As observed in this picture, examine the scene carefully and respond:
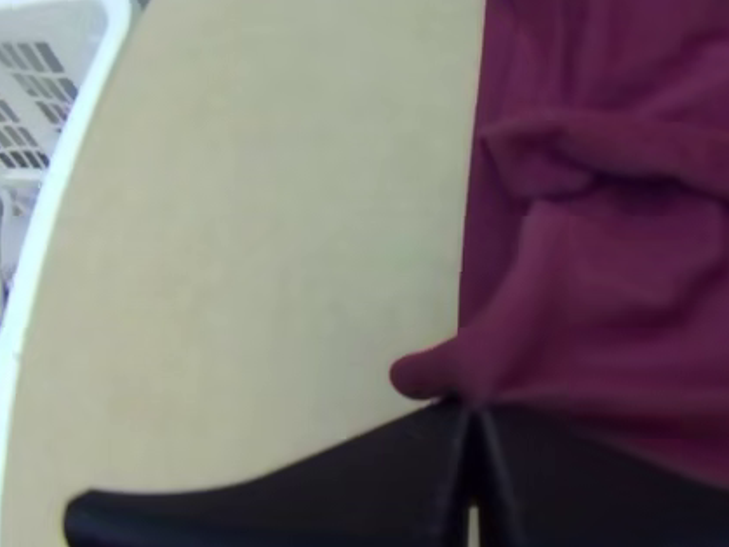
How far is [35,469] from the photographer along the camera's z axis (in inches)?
9.30

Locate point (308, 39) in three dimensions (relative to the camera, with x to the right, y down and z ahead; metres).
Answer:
(-0.030, -0.111, 0.273)

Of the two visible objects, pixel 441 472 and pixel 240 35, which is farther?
pixel 240 35

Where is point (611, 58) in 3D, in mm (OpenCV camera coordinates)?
(102, -92, 227)

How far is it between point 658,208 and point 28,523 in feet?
0.999

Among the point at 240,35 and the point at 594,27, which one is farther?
the point at 240,35

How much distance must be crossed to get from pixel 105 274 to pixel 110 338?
30 mm

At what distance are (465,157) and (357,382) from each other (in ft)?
0.328

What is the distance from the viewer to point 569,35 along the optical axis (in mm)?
236

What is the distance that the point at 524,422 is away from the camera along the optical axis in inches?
3.26

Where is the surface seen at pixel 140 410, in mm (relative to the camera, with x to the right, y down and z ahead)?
(-95, 56, 235)

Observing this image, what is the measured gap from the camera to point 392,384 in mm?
212

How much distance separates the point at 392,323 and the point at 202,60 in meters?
0.164

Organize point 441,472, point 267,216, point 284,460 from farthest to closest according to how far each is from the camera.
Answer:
point 267,216 → point 284,460 → point 441,472

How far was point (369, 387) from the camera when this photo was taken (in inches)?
8.70

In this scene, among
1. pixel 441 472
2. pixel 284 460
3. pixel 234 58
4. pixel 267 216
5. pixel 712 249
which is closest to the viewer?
pixel 441 472

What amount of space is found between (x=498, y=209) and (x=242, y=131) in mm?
120

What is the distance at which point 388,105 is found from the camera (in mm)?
254

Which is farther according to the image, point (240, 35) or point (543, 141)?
point (240, 35)

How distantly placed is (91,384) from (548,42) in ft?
0.816

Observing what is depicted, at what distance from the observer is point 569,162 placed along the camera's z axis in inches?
8.43

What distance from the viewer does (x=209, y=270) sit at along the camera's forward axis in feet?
0.807

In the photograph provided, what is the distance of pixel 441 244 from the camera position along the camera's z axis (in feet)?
0.760
